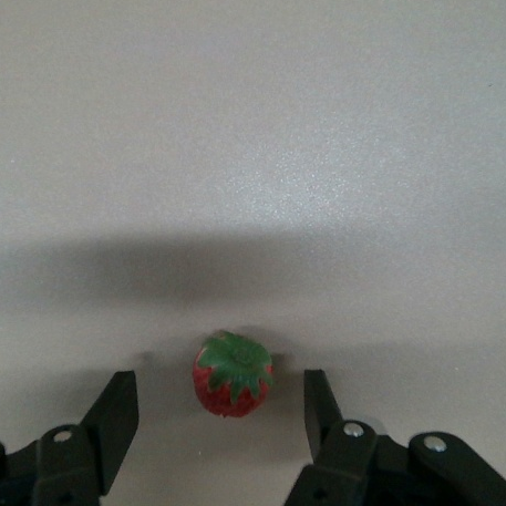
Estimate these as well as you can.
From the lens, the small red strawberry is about 6 inches away.
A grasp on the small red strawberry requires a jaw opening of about 1 inch.
